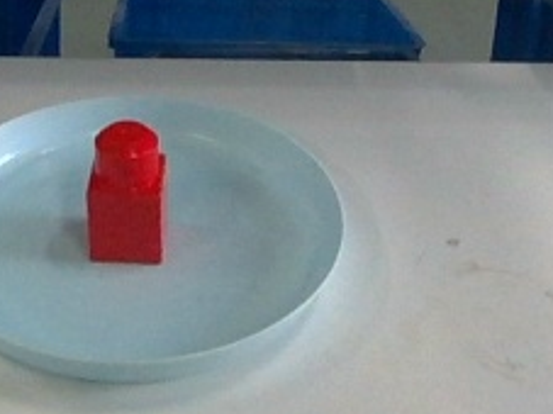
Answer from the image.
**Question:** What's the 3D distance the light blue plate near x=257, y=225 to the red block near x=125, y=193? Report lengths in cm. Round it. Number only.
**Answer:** 7

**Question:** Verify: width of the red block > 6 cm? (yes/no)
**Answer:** no

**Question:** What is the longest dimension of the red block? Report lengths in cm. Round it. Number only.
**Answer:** 6

